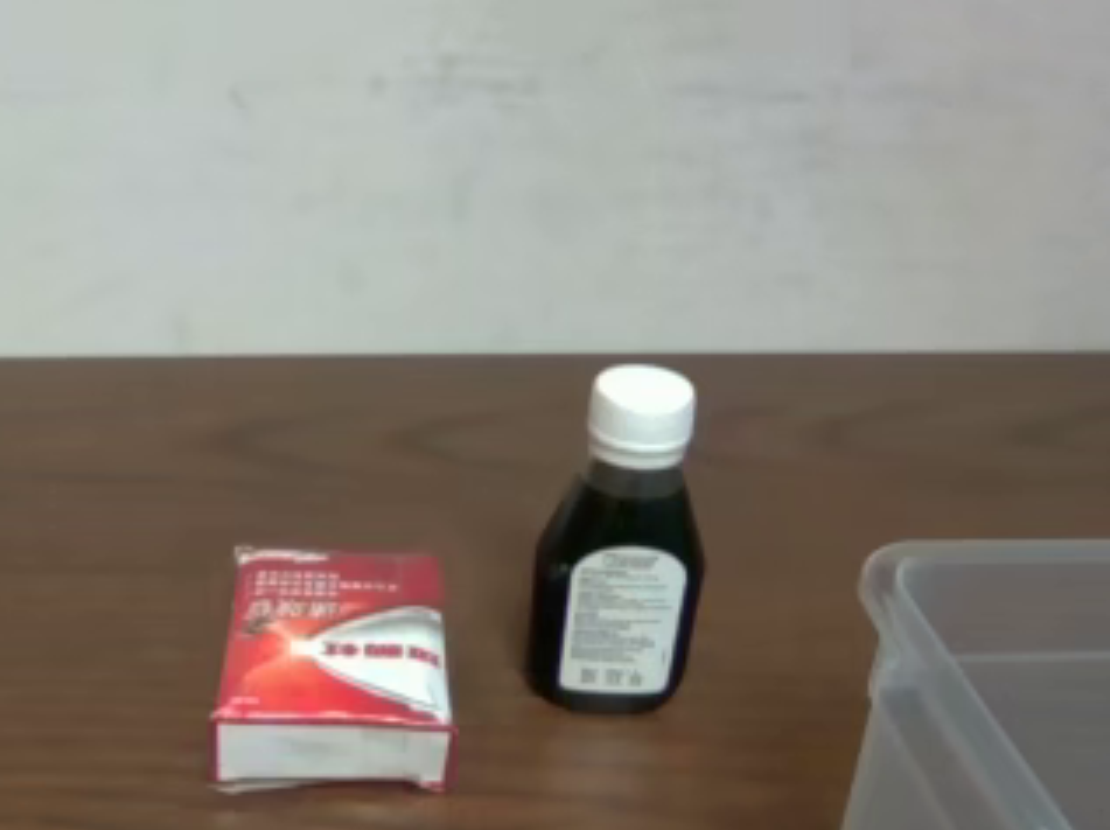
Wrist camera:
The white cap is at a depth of 32.8 centimeters.
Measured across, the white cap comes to 2.9 centimeters.
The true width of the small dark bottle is 4.8 centimeters.
